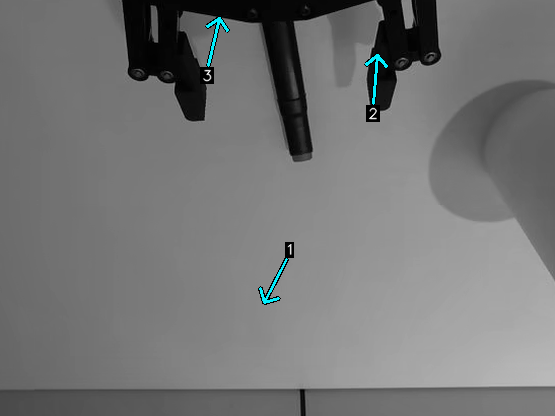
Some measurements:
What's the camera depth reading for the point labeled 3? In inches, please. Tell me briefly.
Roughly 8.6 in.
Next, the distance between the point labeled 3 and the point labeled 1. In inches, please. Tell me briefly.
Estimated: 8.0 in.
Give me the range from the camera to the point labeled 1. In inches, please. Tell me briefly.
Maybe 12.4 in.
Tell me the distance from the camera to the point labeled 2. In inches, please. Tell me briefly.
5.9 in from the camera.
